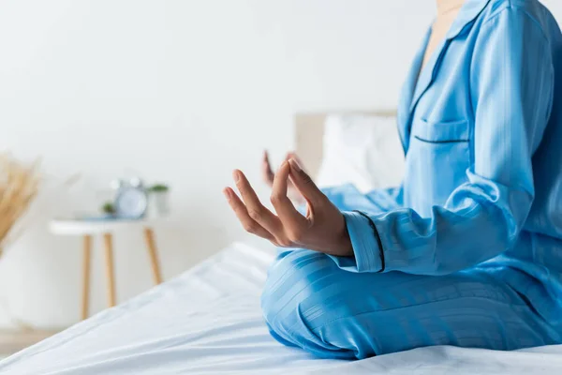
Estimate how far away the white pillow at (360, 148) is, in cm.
242.2
